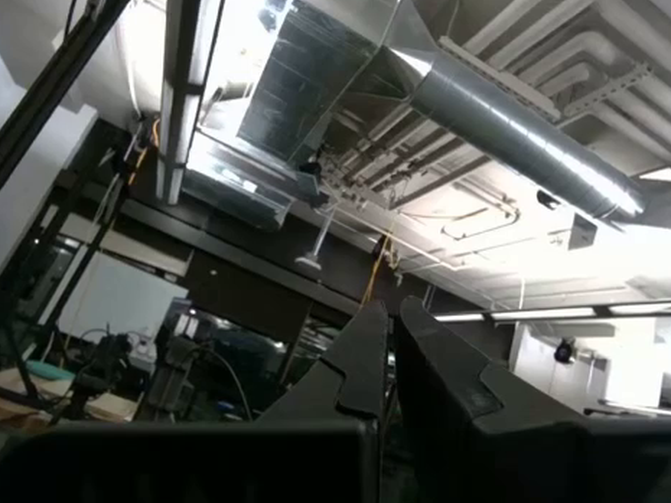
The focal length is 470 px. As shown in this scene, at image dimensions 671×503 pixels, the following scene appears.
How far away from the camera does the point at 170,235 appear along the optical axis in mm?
4373

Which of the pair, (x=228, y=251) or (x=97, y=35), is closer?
(x=97, y=35)

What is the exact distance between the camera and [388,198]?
3556 mm

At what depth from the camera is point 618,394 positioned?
413.3 centimetres

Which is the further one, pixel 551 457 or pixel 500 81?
pixel 500 81

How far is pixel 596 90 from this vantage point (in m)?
2.075

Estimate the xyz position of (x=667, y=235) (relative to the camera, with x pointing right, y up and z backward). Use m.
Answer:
(1.721, 0.082, -2.351)

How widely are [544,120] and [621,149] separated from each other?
0.624m

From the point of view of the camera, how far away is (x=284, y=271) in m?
4.563

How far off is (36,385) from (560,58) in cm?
256.7

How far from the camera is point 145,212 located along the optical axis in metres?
4.327

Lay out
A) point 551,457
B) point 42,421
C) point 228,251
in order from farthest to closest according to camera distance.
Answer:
1. point 228,251
2. point 42,421
3. point 551,457

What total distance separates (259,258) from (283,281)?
0.320m

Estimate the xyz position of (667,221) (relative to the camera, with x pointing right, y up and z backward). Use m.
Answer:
(1.676, 0.153, -2.289)

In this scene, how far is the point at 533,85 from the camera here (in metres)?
2.238

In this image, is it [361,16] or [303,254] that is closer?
[361,16]

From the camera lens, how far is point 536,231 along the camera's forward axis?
3.274m

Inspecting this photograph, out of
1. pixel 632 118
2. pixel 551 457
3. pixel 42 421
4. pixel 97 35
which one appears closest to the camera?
pixel 551 457

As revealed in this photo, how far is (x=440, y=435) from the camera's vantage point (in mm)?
70

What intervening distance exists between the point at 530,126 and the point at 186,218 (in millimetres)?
3265

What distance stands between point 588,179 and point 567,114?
330mm

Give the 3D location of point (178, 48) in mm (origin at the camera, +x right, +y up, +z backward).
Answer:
(-702, 910, -2113)

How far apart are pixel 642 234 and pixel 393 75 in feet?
5.303
